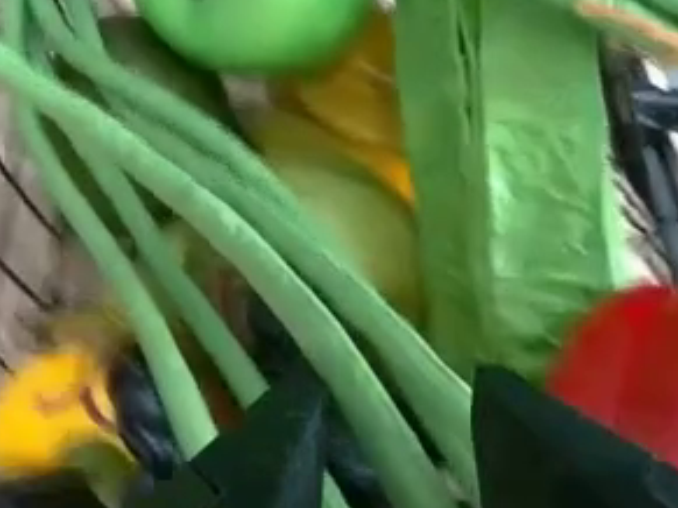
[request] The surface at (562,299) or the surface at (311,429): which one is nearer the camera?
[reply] surface at (311,429)
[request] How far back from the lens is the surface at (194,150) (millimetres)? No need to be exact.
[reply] 186
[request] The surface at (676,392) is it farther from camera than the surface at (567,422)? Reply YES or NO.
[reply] YES.
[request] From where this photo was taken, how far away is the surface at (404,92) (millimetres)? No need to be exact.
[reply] 207
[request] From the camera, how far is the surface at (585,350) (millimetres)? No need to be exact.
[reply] 166
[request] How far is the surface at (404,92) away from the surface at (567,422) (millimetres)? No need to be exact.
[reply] 138
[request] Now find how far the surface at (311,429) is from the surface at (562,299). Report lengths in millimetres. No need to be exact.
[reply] 114
